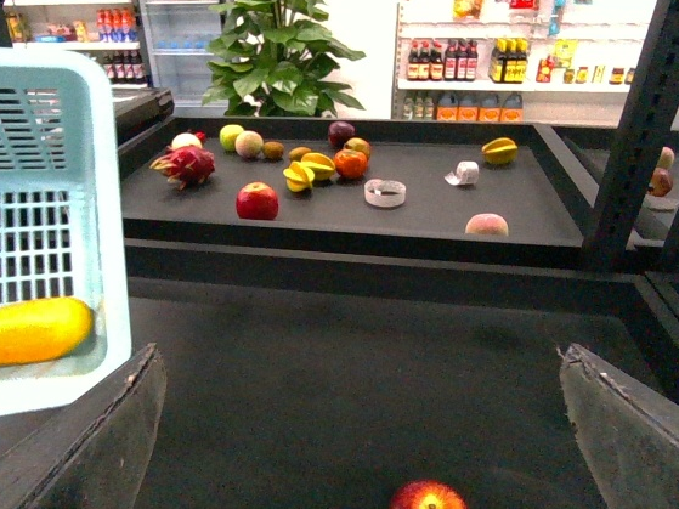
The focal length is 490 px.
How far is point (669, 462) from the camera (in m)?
0.072
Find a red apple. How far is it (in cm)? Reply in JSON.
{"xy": [424, 508], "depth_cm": 45.7}
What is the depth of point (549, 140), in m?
1.345
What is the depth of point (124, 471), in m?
0.082
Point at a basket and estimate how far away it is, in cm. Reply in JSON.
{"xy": [22, 184], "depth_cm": 51.1}
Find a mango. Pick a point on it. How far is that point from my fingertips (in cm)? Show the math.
Where the fingertips would meet: at (351, 356), depth ≈ 10.0 cm
Mango: at (29, 332), depth ≈ 44.4 cm
Forward = object depth − fingertip depth = 44.4 − 10.0 = 34.4 cm
Right of the fingertips ≈ -27.0 cm
Down from the fingertips ≈ 5.6 cm
Distance = √(forward² + right² + down²) = √(34.4² + (-27.0)² + 5.6²) = 44.1 cm
